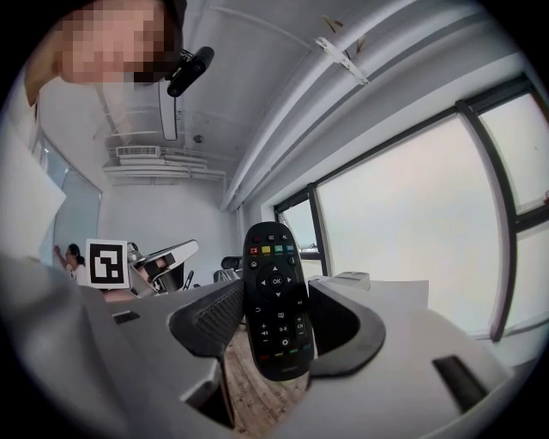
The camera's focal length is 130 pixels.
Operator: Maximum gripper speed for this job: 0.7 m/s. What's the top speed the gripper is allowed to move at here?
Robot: The gripper's maximum speed for this job is 0.7 m/s.
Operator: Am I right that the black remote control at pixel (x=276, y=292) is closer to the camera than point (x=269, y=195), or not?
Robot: yep
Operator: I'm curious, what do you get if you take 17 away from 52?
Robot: 35
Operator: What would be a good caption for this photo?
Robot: A gripper holds up a black remote in a bright room with big windows.
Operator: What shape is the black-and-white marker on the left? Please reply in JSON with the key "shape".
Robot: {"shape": "square"}
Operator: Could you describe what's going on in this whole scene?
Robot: A gripper holds a black remote control upright in the middle of a wide fisheye view. Behind it is a pale room with large bright windows on the right, pipes along the ceiling and a square black-and-white marker on the left. A person's pixelated face is at the top left, and another person is in the background at the far left.
